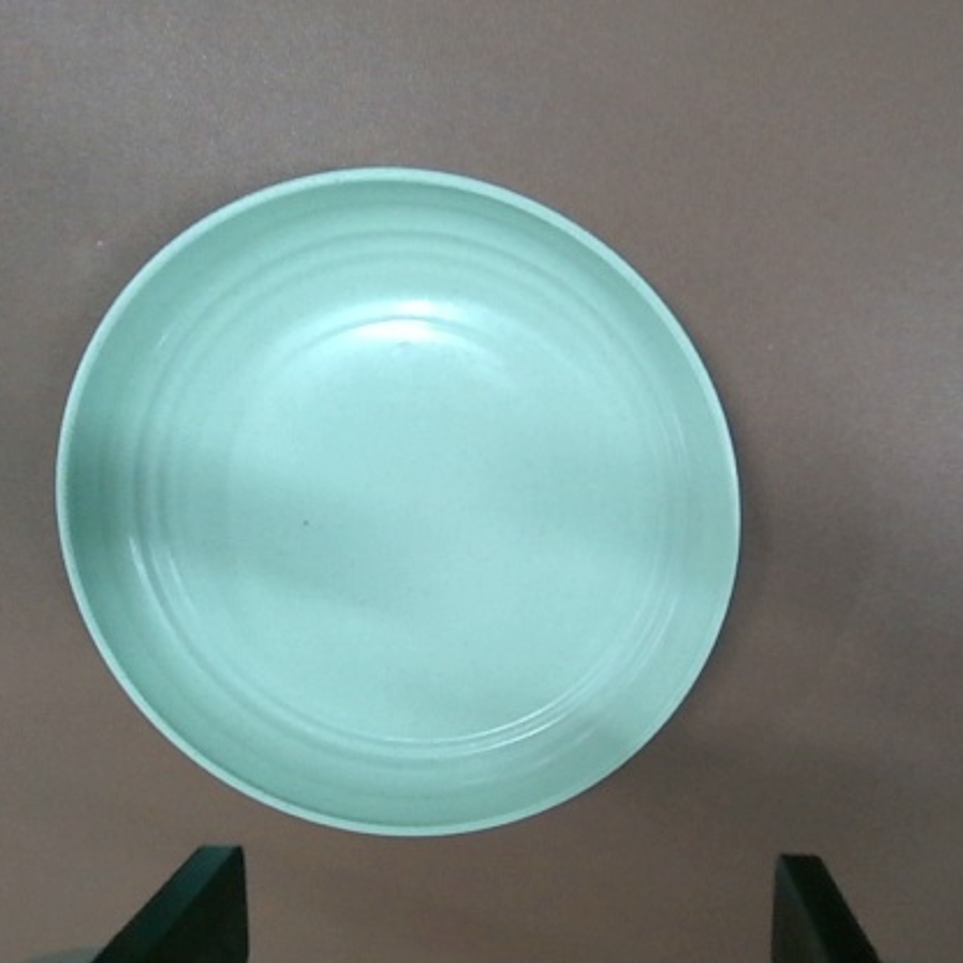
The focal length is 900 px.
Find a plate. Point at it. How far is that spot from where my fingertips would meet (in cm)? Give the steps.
Where the fingertips would meet: pixel (511, 905), depth ≈ 16.4 cm
Plate: pixel (399, 496), depth ≈ 28.2 cm
Forward = object depth − fingertip depth = 28.2 − 16.4 = 11.8 cm
Right of the fingertips ≈ -4.2 cm
Down from the fingertips ≈ -8.4 cm
Total distance = √(forward² + right² + down²) = √(11.8² + (-4.2)² + (-8.4)²) = 15.1 cm
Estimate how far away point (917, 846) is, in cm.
32.2
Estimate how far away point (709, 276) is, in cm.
26.9
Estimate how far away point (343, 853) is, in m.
0.32
